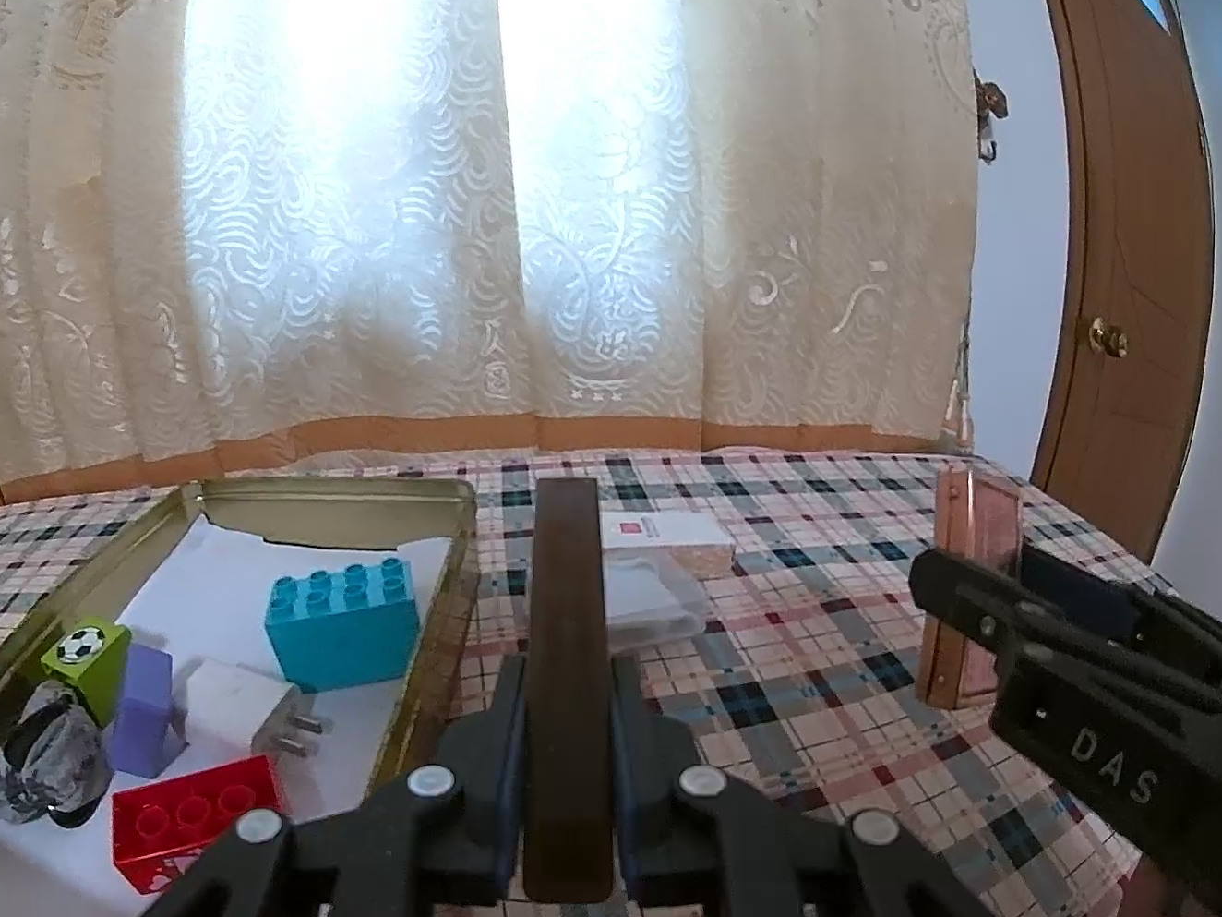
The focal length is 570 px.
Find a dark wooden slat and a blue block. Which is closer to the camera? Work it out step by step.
Dark wooden slat: pixel (565, 684), depth ≈ 10.3 cm
Blue block: pixel (340, 631), depth ≈ 21.0 cm
Compare the depths: 10.3 < 21.0
Answer: dark wooden slat
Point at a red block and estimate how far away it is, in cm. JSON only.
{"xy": [165, 822], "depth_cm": 12.7}
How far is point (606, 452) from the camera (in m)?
0.480
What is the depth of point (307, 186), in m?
0.361
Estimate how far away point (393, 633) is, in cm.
21.8
